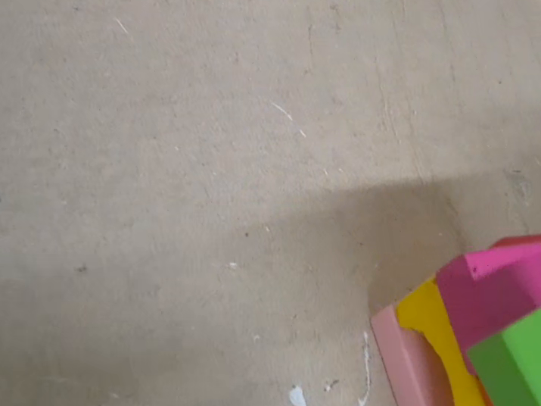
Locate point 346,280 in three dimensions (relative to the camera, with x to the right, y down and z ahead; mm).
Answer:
(28, 27, 183)

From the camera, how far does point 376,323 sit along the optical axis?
173 mm

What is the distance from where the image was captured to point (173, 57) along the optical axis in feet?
0.69

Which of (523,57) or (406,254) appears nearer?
(406,254)

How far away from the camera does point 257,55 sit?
0.734 ft

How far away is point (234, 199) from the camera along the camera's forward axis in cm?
18.7

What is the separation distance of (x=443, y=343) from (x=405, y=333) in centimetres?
2.1

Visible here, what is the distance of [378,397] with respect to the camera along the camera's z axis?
165mm

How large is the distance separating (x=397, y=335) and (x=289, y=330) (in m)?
0.04

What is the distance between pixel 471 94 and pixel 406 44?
40 millimetres

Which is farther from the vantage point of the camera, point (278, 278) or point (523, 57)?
point (523, 57)

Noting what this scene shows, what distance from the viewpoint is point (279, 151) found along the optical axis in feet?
0.67

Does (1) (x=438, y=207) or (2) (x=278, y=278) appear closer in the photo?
(2) (x=278, y=278)

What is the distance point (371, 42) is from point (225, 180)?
10.8 centimetres

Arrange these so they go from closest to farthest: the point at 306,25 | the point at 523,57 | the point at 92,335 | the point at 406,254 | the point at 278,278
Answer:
the point at 92,335
the point at 278,278
the point at 406,254
the point at 306,25
the point at 523,57

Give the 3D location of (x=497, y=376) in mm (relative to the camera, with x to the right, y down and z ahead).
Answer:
(52, 37, 105)

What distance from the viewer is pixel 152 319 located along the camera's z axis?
0.16 metres

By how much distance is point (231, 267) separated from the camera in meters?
0.17

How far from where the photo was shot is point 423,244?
202 millimetres

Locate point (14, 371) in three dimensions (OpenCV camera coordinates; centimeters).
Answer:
(-6.7, 4.3, 14.2)

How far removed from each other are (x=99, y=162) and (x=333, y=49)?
115 mm

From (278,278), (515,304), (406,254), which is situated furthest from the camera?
(406,254)

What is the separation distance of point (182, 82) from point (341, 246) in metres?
0.08
